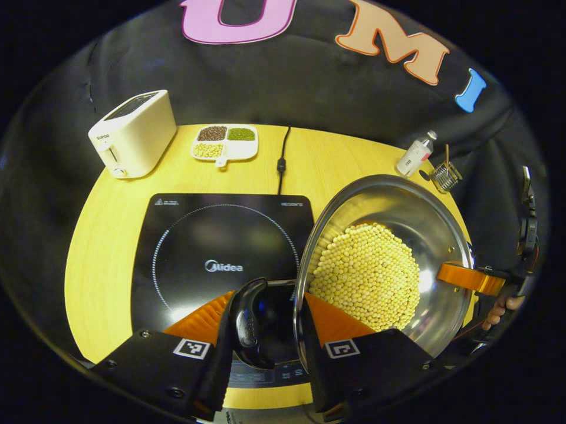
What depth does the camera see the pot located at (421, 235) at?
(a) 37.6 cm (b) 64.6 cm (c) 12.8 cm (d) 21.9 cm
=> d
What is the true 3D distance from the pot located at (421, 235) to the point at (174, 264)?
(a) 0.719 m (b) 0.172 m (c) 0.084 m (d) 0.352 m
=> d
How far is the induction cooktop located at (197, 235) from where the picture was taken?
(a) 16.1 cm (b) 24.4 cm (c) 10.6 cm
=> b
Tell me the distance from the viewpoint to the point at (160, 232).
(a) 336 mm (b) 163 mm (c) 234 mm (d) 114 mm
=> c
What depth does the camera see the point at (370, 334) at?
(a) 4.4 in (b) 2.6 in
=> b
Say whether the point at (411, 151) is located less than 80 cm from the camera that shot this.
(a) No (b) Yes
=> b
